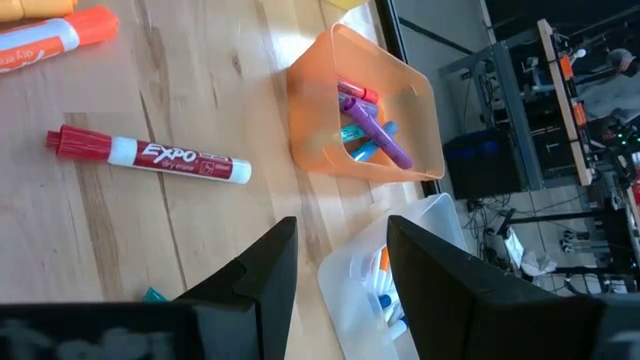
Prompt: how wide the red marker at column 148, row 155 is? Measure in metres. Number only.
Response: 0.016

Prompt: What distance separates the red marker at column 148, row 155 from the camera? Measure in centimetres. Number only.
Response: 19.5

